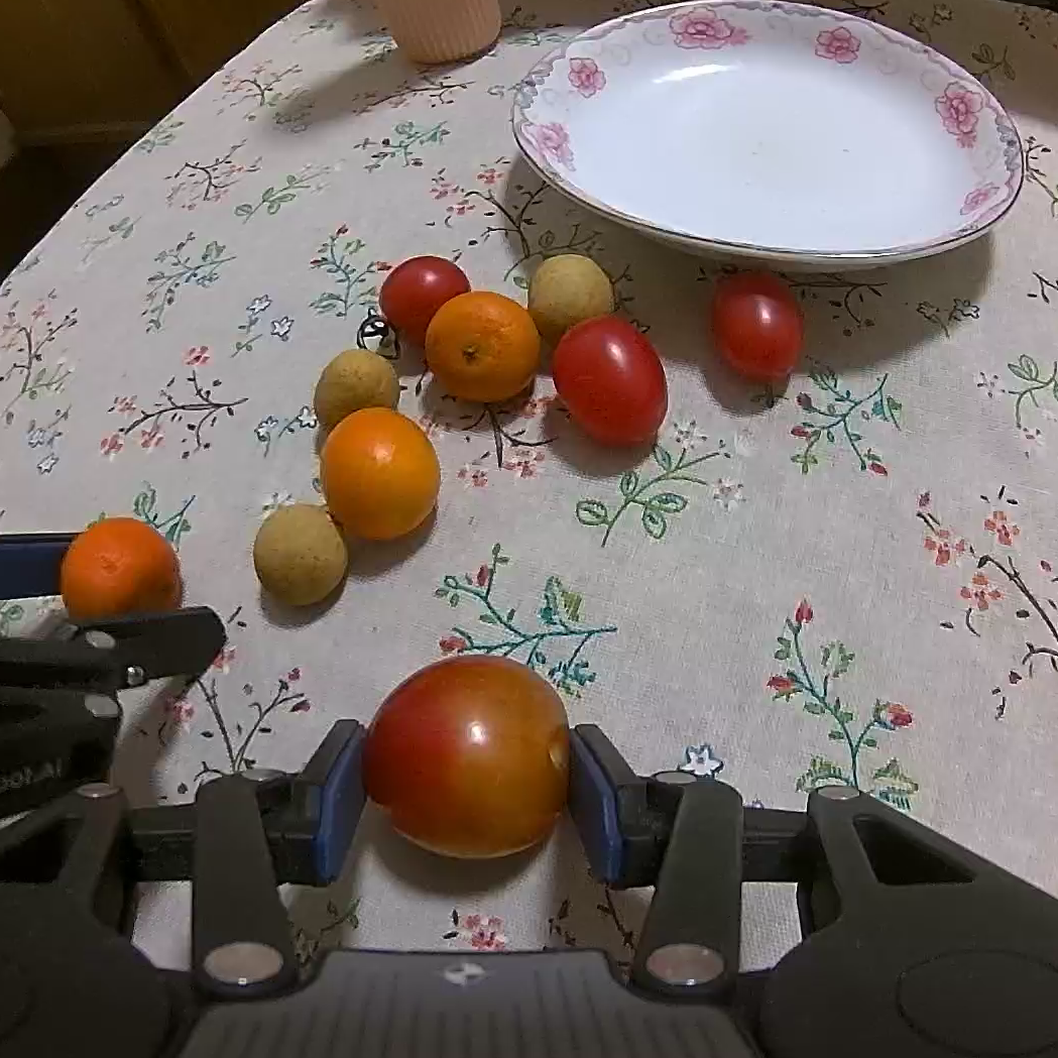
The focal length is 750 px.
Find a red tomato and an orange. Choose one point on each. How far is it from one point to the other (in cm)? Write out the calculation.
Red tomato: at (609, 377), depth ≈ 18.0 cm
Orange: at (380, 464), depth ≈ 18.3 cm
Gap in the image plane ≈ 6.0 cm
Depth gap = 18.3 − 18.0 = 0.3 cm
Distance = √(gap in the image plane² + depth gap²) = √(6.0² + 0.3²) = 6.0 cm
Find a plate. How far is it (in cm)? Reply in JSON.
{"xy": [727, 127], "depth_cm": 23.7}
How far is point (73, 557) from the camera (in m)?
0.186
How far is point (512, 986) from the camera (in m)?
0.055
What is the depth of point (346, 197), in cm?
28.0
